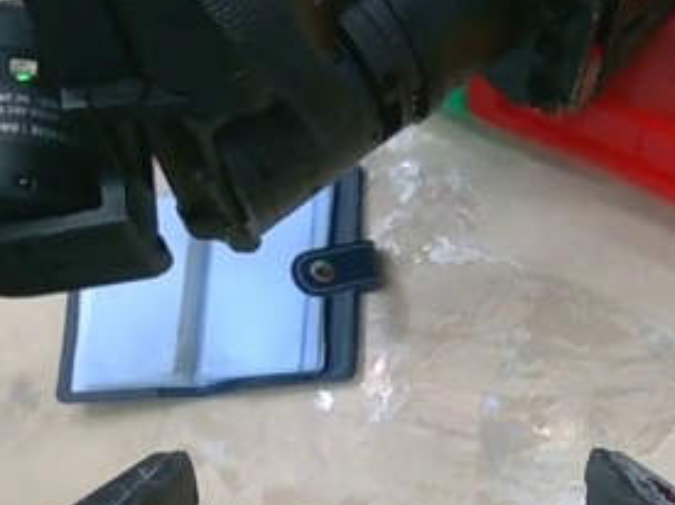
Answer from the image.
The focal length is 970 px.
1. In this picture, how far from the camera is the spot at pixel column 322, row 346 (cm)?
41 centimeters.
2. is the spot at pixel column 165, row 388 further away than 30 centimeters from cam
True or false?
True.
3. Which is nearest the camera out of the spot at pixel column 617, row 344 and the spot at pixel column 6, row 136?
The spot at pixel column 6, row 136.
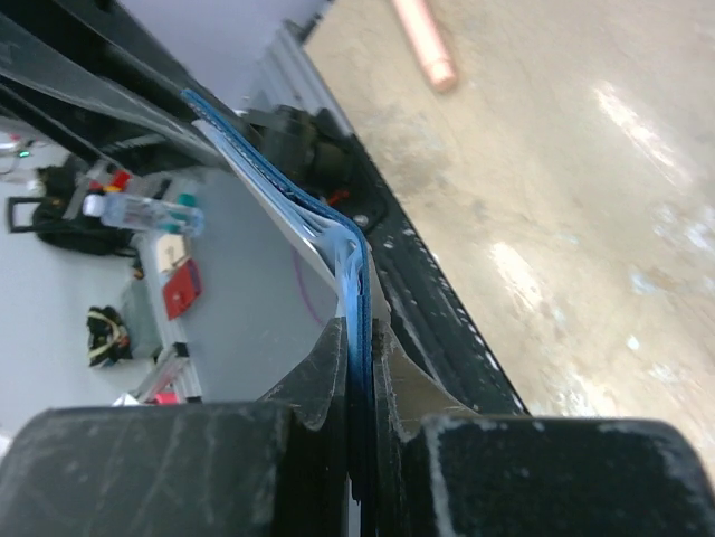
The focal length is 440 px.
4. In this picture, how far from the camera is the spot at pixel column 106, row 470 (cm)?
3 centimeters.
5. is the spot at pixel column 398, row 250 further away than 100 centimeters from cam
True or false?
False.
6. Which is nearest the camera out of the spot at pixel column 184, row 152 and the spot at pixel column 694, row 359?
The spot at pixel column 184, row 152.
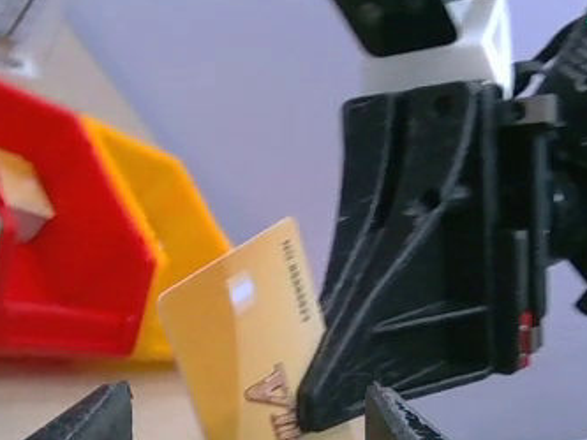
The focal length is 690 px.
7. In this picture, how far from the camera is the spot at pixel column 353, row 407 (cm)?
20 centimeters.
8. is the spot at pixel column 515, row 76 further away than 60 centimeters from cam
True or false?
False.
9. Which is nearest the camera out of the spot at pixel column 552, row 32 and the spot at pixel column 494, row 201?
The spot at pixel column 494, row 201.
